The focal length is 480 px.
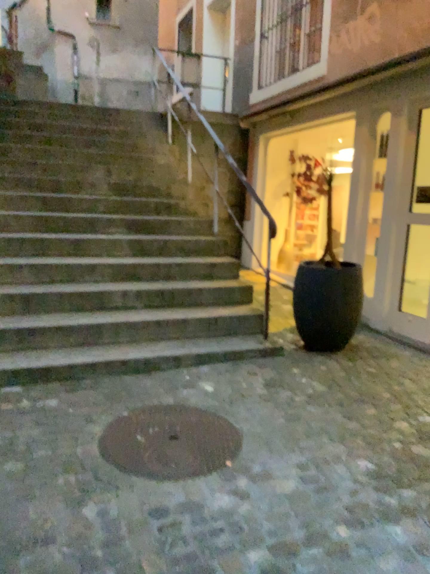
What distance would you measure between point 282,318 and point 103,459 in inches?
99.1

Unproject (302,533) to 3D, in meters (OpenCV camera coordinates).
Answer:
(0.33, 0.95, 1.82)

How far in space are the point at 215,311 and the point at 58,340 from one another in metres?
1.20

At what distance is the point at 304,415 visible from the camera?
2785 millimetres

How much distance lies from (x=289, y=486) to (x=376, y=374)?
1.53 meters

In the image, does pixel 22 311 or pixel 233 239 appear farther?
pixel 233 239

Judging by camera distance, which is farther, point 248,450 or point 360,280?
point 360,280

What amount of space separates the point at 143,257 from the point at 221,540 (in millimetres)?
2780

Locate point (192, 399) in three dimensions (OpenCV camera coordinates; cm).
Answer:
(-13, 72, 294)

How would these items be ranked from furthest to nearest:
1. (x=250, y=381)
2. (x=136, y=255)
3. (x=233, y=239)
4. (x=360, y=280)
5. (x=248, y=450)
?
(x=233, y=239) → (x=136, y=255) → (x=360, y=280) → (x=250, y=381) → (x=248, y=450)

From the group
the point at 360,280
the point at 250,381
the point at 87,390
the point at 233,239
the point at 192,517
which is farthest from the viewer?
the point at 233,239

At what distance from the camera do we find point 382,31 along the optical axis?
420 cm

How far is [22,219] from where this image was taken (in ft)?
14.0

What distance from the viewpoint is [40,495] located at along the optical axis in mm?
1982

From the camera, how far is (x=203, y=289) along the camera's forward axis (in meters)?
4.14

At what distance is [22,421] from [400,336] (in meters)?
3.10

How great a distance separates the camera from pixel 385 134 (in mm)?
4266

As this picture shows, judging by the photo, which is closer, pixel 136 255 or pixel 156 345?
pixel 156 345

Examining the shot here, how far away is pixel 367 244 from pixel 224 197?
1.41m

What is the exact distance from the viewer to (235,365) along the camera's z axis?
11.3ft

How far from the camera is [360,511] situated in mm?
1950

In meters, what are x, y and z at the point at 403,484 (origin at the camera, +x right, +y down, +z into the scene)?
(0.84, 0.90, 2.13)

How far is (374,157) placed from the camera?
4.41 m
